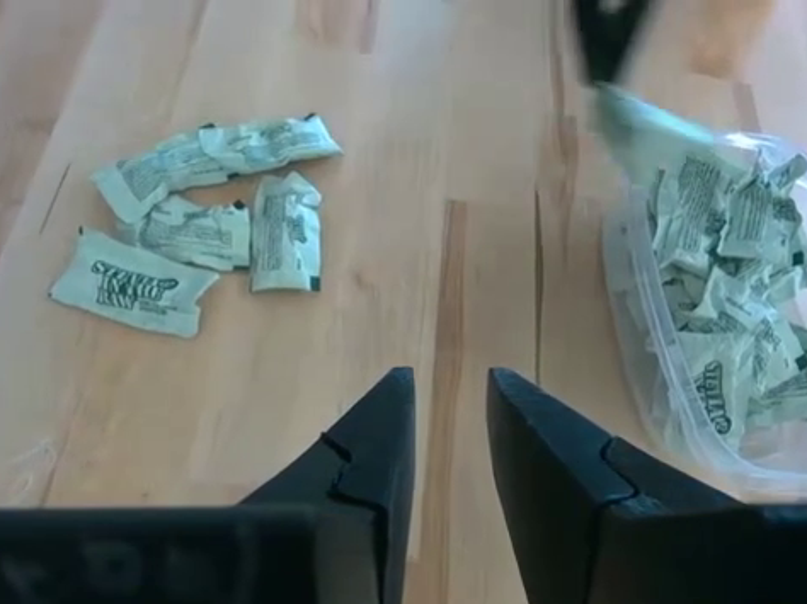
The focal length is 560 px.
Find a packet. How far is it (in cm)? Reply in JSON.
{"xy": [120, 281], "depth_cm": 21.2}
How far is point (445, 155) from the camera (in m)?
0.266
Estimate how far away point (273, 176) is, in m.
0.245
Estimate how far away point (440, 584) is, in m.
0.195
